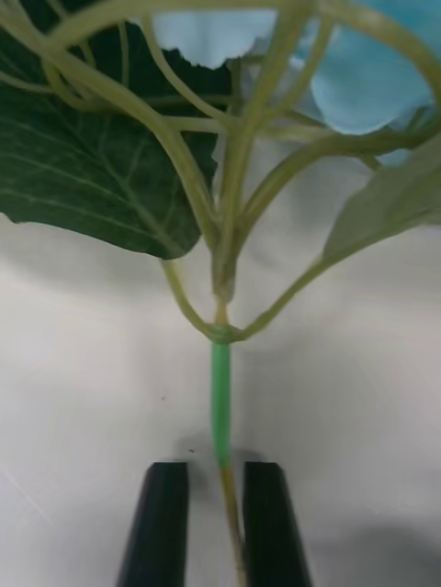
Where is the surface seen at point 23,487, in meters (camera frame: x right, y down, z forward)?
(-0.061, 0.060, 0.111)

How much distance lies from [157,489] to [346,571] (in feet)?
0.22

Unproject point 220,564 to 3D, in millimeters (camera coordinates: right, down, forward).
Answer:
(1, 86, 112)

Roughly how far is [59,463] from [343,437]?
3.30 inches

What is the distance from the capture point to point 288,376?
0.10 metres

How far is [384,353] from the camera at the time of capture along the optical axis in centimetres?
9.3

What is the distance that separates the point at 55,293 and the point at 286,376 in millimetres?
65

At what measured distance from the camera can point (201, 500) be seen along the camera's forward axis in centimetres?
10.7

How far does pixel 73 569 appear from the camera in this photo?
0.12 meters

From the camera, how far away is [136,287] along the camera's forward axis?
9.3 centimetres

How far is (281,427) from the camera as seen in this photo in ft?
0.33

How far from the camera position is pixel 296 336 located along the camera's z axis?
9.4 centimetres

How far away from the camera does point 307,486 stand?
0.341ft

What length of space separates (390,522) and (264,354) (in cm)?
6.5

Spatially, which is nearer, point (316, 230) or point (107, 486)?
point (316, 230)

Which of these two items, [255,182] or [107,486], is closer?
[255,182]

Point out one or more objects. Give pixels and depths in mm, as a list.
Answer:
- blue flower (220, 403): 99 mm
